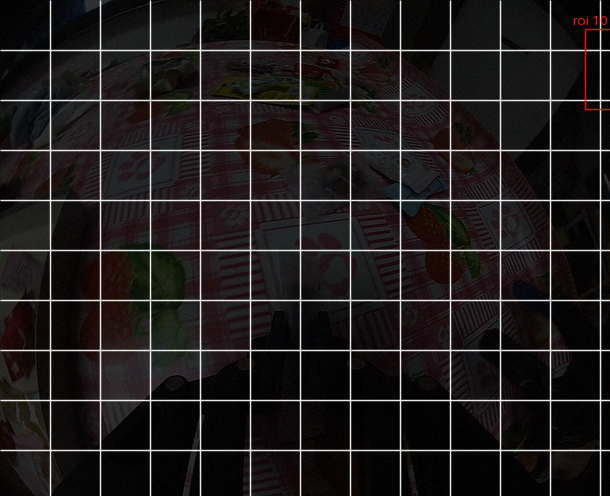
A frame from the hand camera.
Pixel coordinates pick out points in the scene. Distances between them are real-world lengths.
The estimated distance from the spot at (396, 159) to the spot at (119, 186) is 9 inches.
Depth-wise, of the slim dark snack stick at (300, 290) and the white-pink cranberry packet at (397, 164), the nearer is the slim dark snack stick.
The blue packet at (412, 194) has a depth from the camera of 7 inches.
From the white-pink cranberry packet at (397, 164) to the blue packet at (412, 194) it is 1 inch.
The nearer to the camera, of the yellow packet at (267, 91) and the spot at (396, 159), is the spot at (396, 159).
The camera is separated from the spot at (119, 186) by 6 inches.
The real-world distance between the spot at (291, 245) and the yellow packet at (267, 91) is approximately 8 inches.
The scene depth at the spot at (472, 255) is 7 inches.
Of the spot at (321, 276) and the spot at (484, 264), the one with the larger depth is the spot at (484, 264).
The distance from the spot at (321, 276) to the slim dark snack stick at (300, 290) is 1 inch.
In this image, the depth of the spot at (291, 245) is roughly 6 inches.
